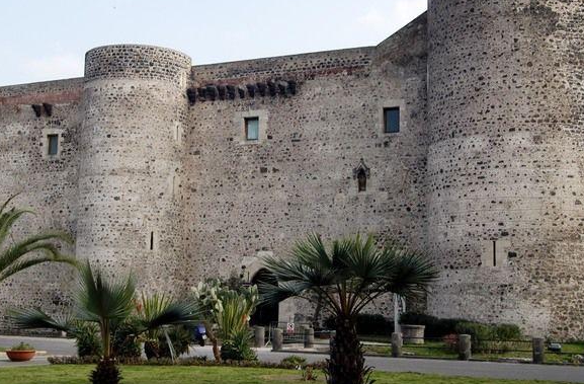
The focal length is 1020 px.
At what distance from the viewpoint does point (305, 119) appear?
3635 cm

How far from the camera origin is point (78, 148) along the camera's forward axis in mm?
39373

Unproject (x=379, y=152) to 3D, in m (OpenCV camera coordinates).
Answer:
(2.93, -1.33, 34.71)

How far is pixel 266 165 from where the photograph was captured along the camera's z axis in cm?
3679

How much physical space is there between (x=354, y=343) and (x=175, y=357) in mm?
7057

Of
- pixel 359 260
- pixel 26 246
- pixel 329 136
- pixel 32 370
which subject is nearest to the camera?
pixel 359 260

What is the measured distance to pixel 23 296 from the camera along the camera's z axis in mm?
39813

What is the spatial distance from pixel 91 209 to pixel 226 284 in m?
5.84

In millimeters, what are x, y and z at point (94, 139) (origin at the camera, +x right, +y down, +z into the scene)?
(-7151, -1907, 36688)

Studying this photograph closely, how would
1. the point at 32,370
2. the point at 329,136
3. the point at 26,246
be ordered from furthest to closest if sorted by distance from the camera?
the point at 329,136, the point at 26,246, the point at 32,370

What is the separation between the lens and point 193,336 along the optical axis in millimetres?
26916

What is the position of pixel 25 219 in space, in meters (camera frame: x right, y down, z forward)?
(-10.65, 1.10, 40.39)

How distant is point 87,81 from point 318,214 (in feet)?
32.7

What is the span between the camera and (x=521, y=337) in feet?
92.7

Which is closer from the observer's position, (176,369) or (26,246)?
(176,369)

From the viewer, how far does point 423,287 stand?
15.5 metres

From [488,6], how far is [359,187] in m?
7.96

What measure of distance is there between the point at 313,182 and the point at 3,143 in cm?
1374

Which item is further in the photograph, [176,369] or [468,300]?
[468,300]

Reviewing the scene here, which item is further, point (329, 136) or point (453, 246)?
point (329, 136)

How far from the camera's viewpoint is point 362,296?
15.2 meters

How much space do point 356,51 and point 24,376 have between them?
21.3 metres

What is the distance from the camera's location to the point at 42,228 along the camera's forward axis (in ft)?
130
